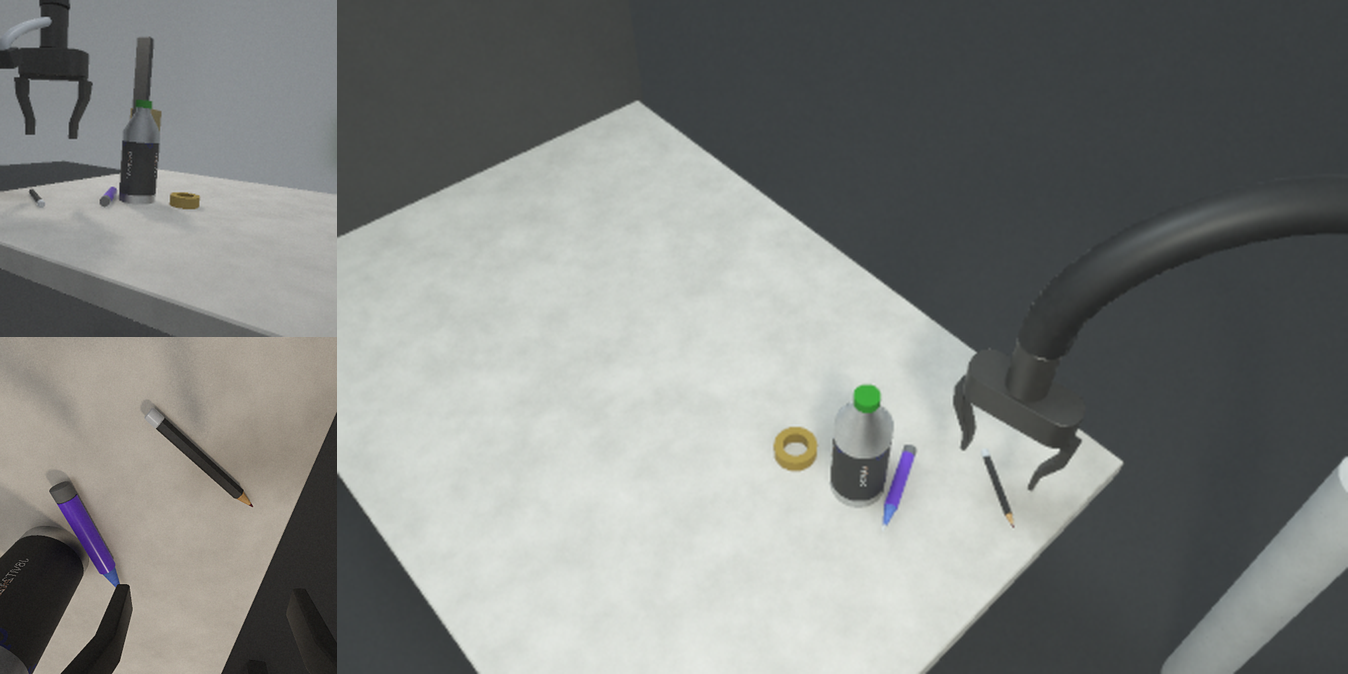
Q1. How far is the pencil @ column 196, row 455 away from the bottle @ column 20, row 602? No need to be exact.
A1. 0.16 m

Q2. what is distance of point column 27, row 574 to the camera
No need to be exact.
A2. 0.20 m

Q3. Which is the more faraway one, the pencil @ column 196, row 455 or the marker @ column 84, row 530?
A3. the marker

